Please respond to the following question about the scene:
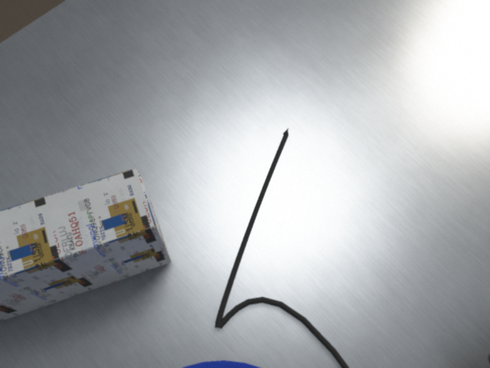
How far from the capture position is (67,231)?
12.00 inches

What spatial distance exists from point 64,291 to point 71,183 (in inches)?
3.62

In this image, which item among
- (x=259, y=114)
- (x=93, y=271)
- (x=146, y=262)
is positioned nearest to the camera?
(x=93, y=271)

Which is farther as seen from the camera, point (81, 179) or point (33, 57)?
point (33, 57)

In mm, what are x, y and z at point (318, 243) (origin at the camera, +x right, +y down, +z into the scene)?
(57, 46, 407)

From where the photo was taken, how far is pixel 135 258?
0.353m

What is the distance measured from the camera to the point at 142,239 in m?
0.321

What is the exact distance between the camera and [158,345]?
0.376 meters

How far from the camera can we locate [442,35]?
481 mm

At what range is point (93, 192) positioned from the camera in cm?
31.4

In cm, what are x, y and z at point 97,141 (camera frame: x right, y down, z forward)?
(-12.1, -3.5, 43.1)

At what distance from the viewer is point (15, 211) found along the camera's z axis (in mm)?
308

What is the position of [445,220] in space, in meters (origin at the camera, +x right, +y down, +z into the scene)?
(0.159, 0.029, 0.418)

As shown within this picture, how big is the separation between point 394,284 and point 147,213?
201 mm

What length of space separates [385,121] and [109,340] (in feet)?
0.926

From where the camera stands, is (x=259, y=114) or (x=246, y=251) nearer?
(x=246, y=251)

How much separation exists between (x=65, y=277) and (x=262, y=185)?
0.165 m

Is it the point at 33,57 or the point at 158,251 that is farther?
the point at 33,57

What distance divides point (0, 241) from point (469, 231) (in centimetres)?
33.8

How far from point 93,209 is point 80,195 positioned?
1.2 cm

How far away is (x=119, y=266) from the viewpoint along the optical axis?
0.356 metres

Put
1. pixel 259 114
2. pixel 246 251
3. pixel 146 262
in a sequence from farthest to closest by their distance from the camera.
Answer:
pixel 259 114 > pixel 246 251 > pixel 146 262

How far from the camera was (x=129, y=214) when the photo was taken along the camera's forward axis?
0.310 meters
